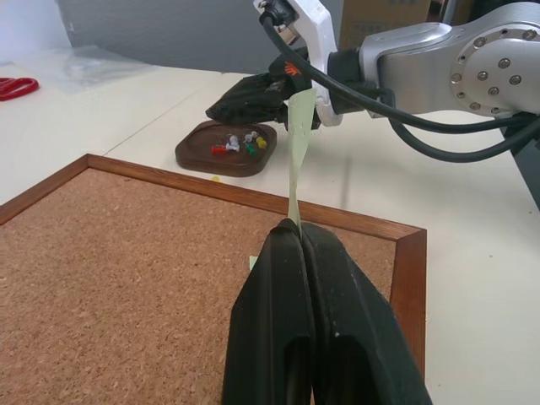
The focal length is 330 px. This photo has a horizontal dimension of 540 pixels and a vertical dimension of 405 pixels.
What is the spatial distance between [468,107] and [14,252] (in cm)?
31.0

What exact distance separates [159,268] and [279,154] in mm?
177

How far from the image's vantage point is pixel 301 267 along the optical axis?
70mm

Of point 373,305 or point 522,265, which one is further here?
point 522,265

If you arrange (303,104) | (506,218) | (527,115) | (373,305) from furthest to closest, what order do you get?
(506,218), (527,115), (303,104), (373,305)

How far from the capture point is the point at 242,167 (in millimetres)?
297

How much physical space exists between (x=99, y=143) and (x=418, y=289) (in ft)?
1.117

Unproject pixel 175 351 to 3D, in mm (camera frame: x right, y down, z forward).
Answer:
(-45, 70, 156)

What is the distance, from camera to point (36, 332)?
164 mm

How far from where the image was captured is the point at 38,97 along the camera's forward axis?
47.8 cm

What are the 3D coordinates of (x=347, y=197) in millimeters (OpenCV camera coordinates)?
(64, -6, 272)

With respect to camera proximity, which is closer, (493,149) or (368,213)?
(493,149)

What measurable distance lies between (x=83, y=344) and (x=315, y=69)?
7.52 inches

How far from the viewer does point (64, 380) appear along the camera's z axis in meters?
0.145

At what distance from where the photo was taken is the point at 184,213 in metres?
0.239

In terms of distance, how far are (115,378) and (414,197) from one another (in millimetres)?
242

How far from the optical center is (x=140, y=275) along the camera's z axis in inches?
7.60

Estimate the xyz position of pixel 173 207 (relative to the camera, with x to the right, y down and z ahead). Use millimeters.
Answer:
(-71, 3, 244)

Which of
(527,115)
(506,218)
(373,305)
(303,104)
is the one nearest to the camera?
(373,305)

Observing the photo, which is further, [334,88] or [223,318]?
[334,88]

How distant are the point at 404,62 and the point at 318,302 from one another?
0.679 feet

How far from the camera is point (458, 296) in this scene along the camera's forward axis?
193 millimetres

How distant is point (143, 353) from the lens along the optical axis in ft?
0.509
